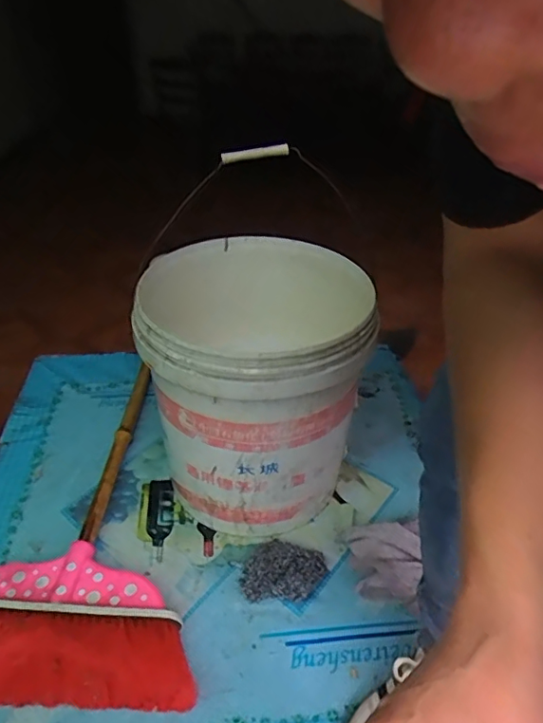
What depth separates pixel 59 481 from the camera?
0.811 m

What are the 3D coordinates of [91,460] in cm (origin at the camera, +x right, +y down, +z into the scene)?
(-28.8, 15.9, 85.0)

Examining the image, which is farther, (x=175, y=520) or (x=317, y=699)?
(x=175, y=520)

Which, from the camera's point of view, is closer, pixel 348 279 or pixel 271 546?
pixel 271 546

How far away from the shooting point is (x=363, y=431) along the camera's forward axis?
0.934 m

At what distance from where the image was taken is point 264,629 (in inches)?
25.22

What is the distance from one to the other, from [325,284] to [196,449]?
1.007ft

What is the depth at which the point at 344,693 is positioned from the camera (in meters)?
0.588

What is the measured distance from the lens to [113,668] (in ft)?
1.834

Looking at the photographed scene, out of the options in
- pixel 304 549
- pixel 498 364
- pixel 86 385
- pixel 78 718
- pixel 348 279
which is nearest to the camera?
pixel 498 364

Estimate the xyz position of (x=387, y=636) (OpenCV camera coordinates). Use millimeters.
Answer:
(139, 328, 633)

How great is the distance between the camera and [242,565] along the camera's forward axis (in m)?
0.712

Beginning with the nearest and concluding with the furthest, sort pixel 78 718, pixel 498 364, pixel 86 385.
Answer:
1. pixel 498 364
2. pixel 78 718
3. pixel 86 385

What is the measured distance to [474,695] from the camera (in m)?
0.185

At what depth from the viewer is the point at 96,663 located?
56.1 cm

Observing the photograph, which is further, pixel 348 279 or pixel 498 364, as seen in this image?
pixel 348 279

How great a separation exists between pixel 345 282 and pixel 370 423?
294 mm

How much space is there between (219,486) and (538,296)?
488 mm

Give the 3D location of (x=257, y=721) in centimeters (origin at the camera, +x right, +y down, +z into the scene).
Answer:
(-1.5, 38.2, 56.3)

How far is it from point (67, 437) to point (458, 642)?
30.91 inches

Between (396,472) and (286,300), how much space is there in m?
0.326

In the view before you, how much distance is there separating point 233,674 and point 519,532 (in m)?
0.494

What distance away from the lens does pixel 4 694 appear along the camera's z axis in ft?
1.798
